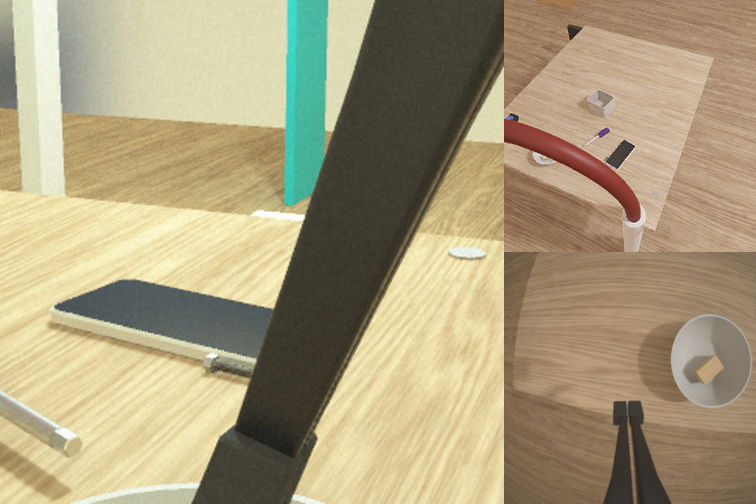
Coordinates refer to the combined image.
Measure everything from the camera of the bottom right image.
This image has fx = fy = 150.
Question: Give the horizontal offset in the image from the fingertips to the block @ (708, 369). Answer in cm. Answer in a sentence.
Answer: Measured left/right from the fingertips, the block @ (708, 369) sits 11.4 centimeters right.

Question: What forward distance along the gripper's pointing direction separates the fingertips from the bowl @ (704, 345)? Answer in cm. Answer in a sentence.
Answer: In the gripper's forward direction, the gap from the tips to the bowl @ (704, 345) measures 10.8 centimeters.

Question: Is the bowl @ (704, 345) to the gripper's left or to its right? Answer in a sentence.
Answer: In this image, the bowl @ (704, 345) sits on the gripper's right.

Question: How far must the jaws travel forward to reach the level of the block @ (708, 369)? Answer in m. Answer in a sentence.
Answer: In the pointing direction, the distance still to close between the jaws and the block @ (708, 369) is 0.074 meters.

